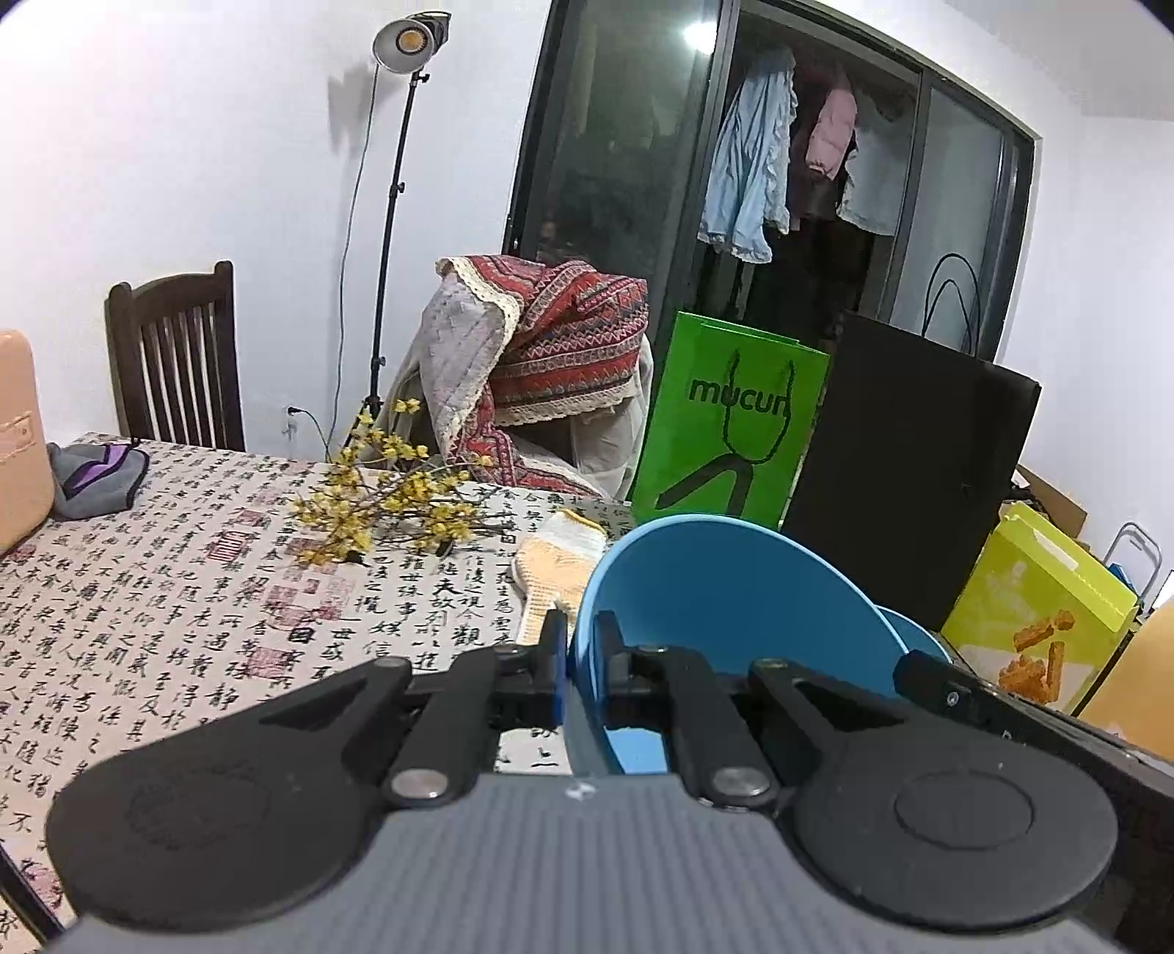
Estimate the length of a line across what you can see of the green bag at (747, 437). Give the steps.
Real size ≈ 19.6 cm
Endpoints: (652, 414), (804, 452)
Size in the image = √((804 - 652)² + (452 - 414)²) = 157 px
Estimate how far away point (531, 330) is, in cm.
107.2
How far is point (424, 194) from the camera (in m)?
1.588
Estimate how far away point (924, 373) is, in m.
0.544
